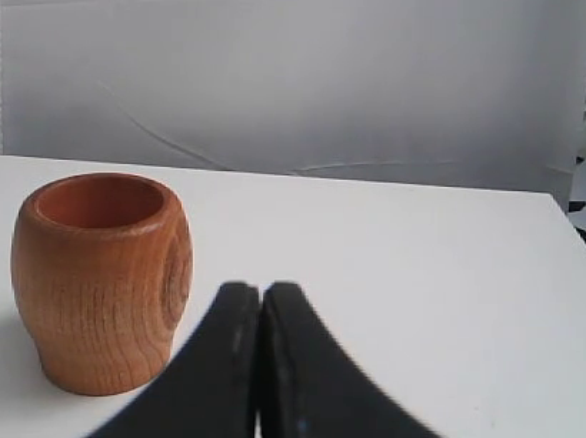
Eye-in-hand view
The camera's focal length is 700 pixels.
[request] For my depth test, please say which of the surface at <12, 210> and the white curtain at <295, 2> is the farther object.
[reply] white curtain at <295, 2>
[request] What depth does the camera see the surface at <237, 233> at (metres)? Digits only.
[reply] 0.649
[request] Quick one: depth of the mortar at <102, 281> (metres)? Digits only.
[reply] 0.380
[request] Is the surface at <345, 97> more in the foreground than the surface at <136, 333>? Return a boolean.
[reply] false
